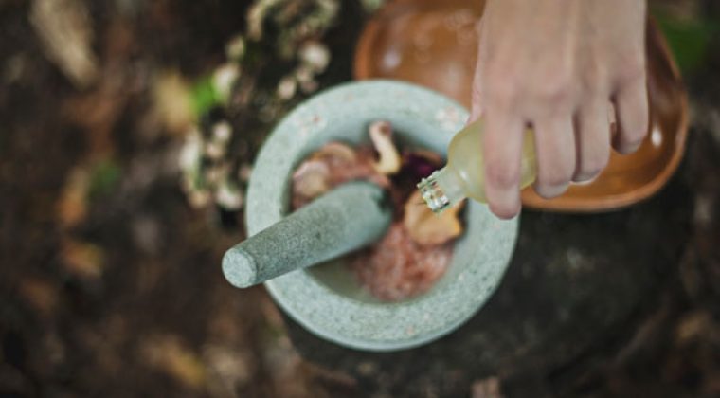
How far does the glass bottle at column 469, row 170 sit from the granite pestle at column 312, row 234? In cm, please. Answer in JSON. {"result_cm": 8.6}
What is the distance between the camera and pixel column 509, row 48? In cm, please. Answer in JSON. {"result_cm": 42.8}
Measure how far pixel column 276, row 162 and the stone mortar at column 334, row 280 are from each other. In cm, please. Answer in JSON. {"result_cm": 7.0}
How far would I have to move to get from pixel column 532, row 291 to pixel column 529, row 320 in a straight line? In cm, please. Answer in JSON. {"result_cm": 1.8}
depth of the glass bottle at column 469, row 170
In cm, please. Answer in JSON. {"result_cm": 45.3}
